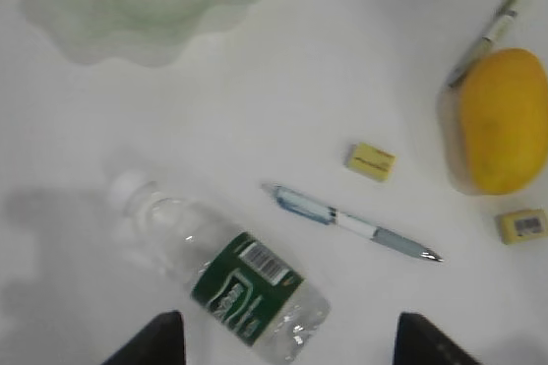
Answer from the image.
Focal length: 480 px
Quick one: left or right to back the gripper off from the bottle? right
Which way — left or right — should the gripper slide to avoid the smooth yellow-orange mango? left
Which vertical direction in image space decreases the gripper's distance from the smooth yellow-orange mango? up
